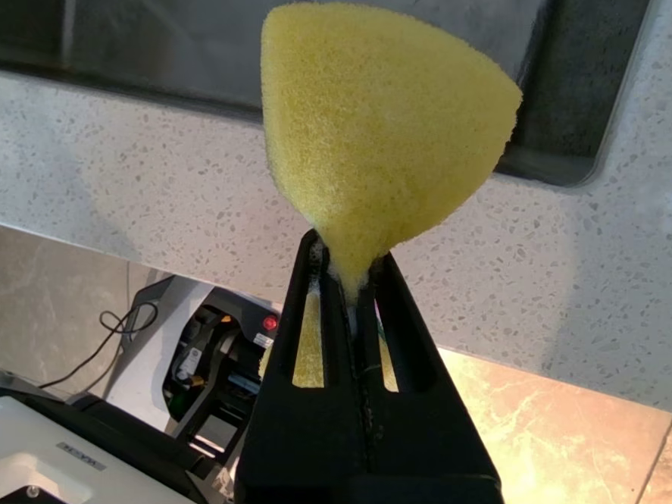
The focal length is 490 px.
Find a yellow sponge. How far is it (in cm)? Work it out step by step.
Pixel: (389, 102)
Edge pixels: (278, 186), (448, 34)
Size in pixels = sqrt((448 - 278)^2 + (186 - 34)^2) = 228 px
Actual size: about 5.2 cm
Depth = focal length * actual size / size in pixels = 490 * 5.2 / 228 = 11.2 cm
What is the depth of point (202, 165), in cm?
29.4
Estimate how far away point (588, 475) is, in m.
1.078
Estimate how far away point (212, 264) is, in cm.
30.3
